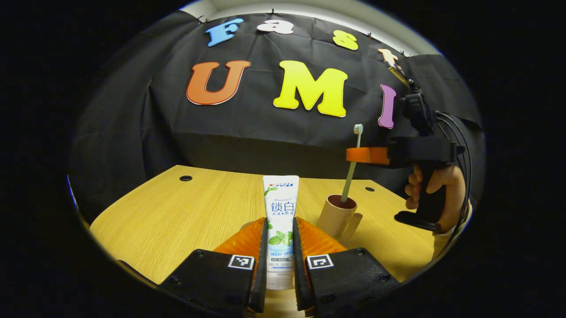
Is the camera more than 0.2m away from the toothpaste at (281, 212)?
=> No
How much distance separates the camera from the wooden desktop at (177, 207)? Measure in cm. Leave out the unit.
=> 27.1
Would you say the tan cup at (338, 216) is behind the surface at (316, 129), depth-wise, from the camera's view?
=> No
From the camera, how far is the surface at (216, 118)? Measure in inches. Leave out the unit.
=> 20.5
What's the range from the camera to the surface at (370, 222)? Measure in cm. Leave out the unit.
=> 31.3
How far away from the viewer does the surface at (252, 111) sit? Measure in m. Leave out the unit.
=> 0.544
